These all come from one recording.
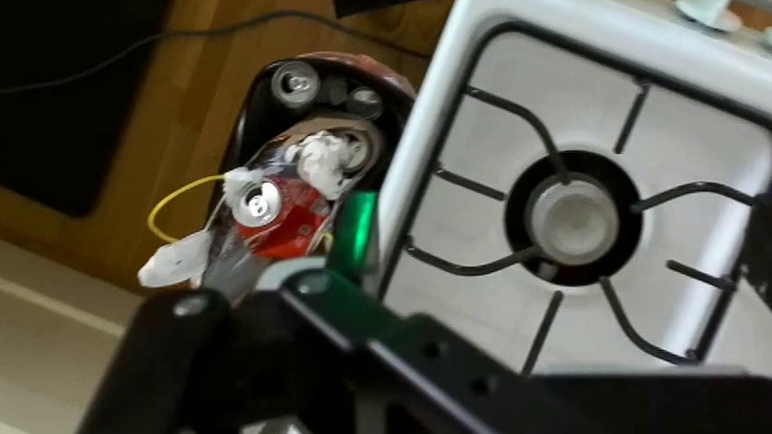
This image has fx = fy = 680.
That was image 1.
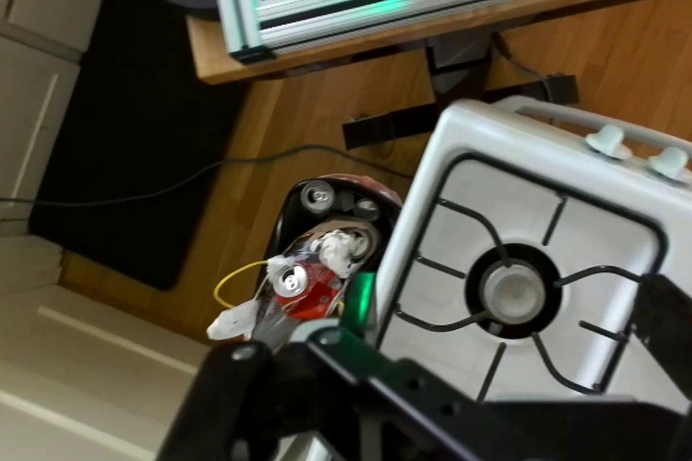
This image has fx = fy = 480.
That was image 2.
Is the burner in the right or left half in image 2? right
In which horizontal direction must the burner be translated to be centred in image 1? left
